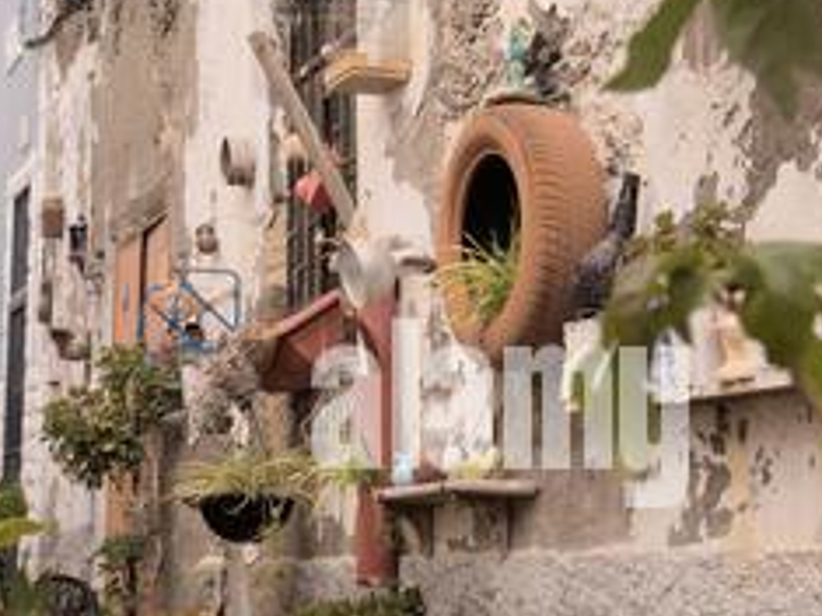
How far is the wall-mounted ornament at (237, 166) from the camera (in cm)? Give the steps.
Opposite edges: (237, 141), (237, 188)
Physical size ≈ 17.0 cm
Apparent size = 188 - 141 = 47 px
Focal length ≈ 1700 px
Depth = focal length * physical size / apparent size = 1700 * 17.0 / 47 = 614.9 cm
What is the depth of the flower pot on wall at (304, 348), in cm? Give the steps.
Opposite edges: (257, 376), (352, 318)
Physical size ≈ 34.4 cm
Apparent size = sqrt((352 - 257)^2 + (376 - 318)^2) = 111 px
Depth = focal length * physical size / apparent size = 1700 * 34.4 / 111 = 526.8 cm
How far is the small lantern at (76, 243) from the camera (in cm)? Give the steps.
Opposite edges: (80, 216), (80, 271)
Physical size ≈ 29.1 cm
Apparent size = 271 - 216 = 55 px
Depth = focal length * physical size / apparent size = 1700 * 29.1 / 55 = 899.5 cm
